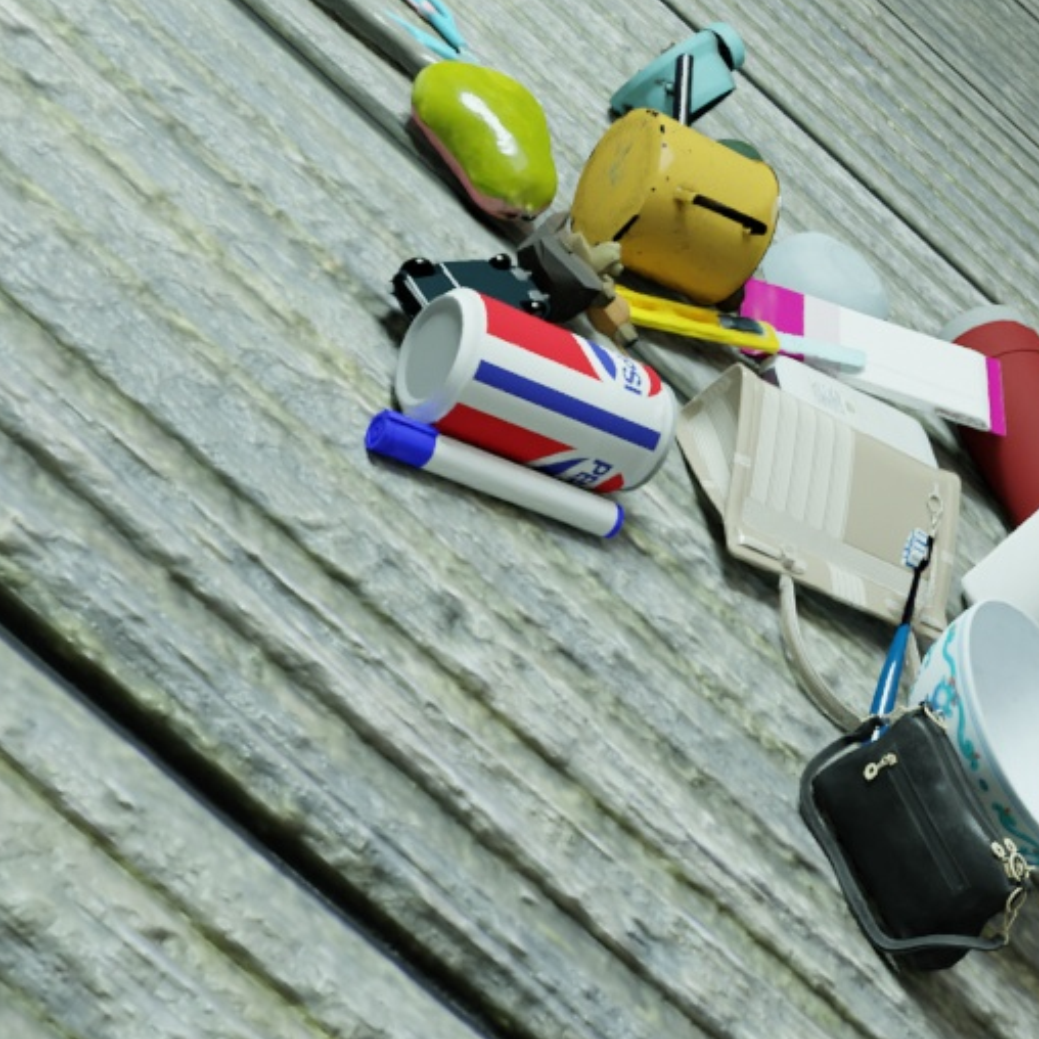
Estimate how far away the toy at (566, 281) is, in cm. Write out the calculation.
Opposite edges: (517, 251), (637, 329)
Actual span across the view ~ 8.2 cm
Apparent span = sqrt((637 - 517)**2 + (329 - 251)**2) = 143 px
Focal length ~ 1880 px
Distance = focal length * actual span / apparent span = 1880 * 8.2 / 143 = 107.8 cm
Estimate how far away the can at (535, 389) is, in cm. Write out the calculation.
Opposite edges: (401, 339), (671, 448)
Actual span across the view ~ 14.6 cm
Apparent span = sqrt((671 - 401)**2 + (448 - 339)**2) = 291 px
Distance = focal length * actual span / apparent span = 1880 * 14.6 / 291 = 94.3 cm
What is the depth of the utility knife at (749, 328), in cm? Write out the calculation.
Opposite edges: (610, 304), (866, 362)
Actual span across the view ~ 16.5 cm
Apparent span = sqrt((866 - 610)**2 + (362 - 304)**2) = 262 px
Distance = focal length * actual span / apparent span = 1880 * 16.5 / 262 = 118.4 cm
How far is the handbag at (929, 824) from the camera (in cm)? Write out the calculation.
Opposite edges: (860, 724), (997, 949)
Actual span across the view ~ 12.4 cm
Apparent span = sqrt((997 - 860)**2 + (949 - 724)**2) = 263 px
Distance = focal length * actual span / apparent span = 1880 * 12.4 / 263 = 88.6 cm
